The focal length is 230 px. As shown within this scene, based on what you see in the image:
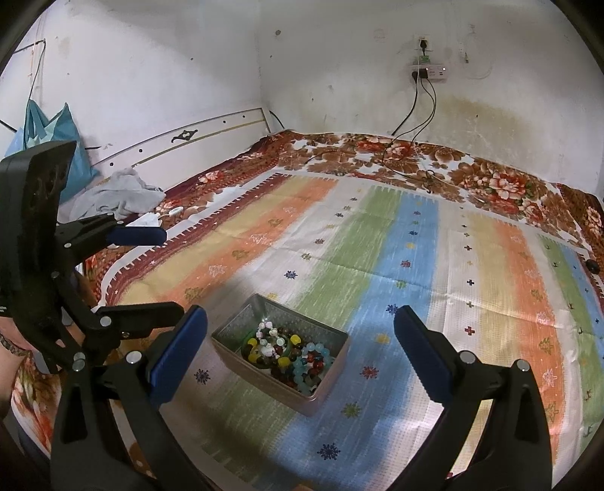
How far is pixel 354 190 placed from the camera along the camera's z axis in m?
0.699

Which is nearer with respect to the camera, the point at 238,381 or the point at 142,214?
the point at 238,381

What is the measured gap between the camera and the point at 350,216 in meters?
0.572

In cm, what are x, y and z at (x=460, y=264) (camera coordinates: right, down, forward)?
(32.6, 4.1, 39.7)

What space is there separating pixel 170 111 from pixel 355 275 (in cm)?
105.3

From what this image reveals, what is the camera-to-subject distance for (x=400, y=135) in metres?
0.977

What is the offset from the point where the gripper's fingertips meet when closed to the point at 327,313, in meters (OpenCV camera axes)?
(0.038, 0.070, 0.220)

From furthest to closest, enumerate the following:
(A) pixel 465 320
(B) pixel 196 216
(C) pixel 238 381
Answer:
(B) pixel 196 216 > (A) pixel 465 320 > (C) pixel 238 381

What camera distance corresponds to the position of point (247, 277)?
417 mm

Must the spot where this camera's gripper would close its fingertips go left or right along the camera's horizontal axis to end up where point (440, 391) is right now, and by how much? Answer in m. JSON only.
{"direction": "right", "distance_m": 0.048}

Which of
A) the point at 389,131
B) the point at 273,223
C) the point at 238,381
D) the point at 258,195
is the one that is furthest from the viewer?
the point at 389,131

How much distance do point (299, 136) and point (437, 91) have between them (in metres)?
0.773

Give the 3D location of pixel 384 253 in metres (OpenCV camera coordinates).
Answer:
(0.167, 0.018, 0.449)

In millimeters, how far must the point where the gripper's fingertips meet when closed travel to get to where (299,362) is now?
171

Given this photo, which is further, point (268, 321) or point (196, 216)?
point (196, 216)

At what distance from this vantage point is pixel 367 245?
0.476 metres

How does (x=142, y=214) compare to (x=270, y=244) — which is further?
(x=142, y=214)

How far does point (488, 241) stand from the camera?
450mm

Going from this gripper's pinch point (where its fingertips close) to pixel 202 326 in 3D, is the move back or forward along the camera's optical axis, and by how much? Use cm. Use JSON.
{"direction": "back", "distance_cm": 3.4}

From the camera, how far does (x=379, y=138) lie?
103.0cm

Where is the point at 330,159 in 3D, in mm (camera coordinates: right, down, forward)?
(124, -366, 946)

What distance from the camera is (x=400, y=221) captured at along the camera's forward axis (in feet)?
1.773

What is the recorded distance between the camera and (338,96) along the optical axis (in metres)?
1.036

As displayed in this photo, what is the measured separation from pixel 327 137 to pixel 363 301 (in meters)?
1.016

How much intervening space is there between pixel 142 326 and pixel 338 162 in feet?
3.096

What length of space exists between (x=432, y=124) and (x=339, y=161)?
0.505 meters

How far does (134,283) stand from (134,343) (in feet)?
0.510
